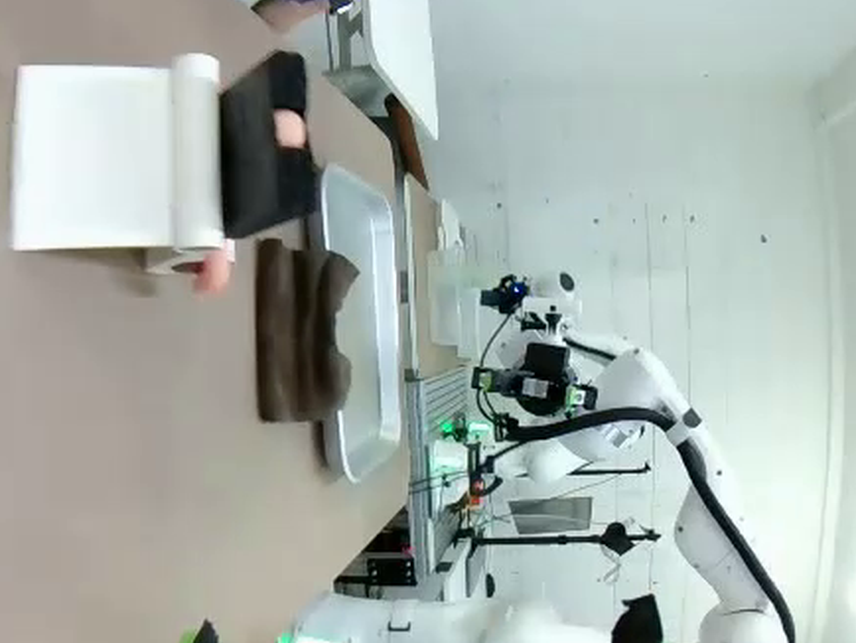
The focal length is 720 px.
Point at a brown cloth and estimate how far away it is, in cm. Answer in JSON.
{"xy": [302, 285], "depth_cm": 68.0}
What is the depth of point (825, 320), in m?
3.29
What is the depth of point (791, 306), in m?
3.35
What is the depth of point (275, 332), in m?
0.63
